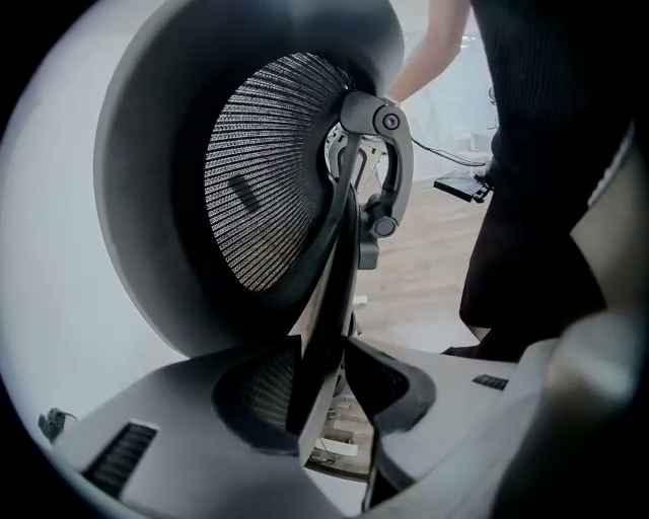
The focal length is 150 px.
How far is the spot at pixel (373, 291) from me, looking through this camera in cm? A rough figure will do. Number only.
126
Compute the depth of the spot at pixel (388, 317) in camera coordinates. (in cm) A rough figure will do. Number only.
104
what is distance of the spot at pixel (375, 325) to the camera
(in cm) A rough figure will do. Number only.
104
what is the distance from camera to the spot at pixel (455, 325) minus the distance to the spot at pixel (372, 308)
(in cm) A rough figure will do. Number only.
-39
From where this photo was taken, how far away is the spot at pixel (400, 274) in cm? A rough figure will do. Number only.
126
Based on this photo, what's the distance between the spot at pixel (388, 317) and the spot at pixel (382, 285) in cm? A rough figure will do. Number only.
31
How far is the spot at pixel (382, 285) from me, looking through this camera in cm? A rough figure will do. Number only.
127
